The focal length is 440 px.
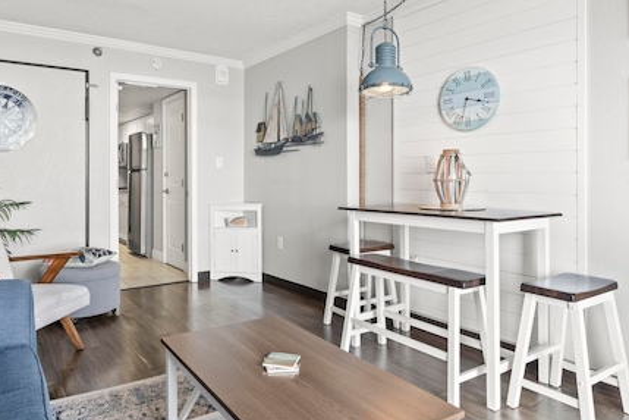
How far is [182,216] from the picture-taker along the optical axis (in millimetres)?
5055

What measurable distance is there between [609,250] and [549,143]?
62 cm

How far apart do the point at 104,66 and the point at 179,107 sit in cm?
111

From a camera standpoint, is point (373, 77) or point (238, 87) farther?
point (238, 87)

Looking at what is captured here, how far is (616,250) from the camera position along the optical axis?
7.84 feet

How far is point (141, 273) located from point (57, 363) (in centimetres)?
248

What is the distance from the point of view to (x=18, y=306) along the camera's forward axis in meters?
1.82

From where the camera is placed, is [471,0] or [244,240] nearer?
[471,0]

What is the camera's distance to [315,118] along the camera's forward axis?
3.92 metres

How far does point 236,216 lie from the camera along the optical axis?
16.1ft

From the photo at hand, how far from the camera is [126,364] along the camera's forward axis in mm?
2577

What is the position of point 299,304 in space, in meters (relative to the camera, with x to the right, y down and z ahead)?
(-0.14, 0.80, 3.89)

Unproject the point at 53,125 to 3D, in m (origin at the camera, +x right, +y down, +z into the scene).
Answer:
(-2.33, -0.75, 3.73)

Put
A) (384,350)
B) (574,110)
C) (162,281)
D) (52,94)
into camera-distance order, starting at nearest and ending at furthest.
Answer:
(574,110), (384,350), (52,94), (162,281)

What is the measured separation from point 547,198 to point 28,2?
373 cm

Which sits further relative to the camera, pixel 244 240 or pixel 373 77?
pixel 244 240

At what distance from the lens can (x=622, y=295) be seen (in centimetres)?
238

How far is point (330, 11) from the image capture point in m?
3.43

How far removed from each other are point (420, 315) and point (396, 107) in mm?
1518

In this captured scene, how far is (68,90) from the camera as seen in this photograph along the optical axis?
3.77 m

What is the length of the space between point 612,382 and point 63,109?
14.1 feet

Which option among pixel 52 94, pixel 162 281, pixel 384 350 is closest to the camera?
pixel 384 350

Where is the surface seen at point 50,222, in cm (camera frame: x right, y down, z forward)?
(-233, 11, 376)
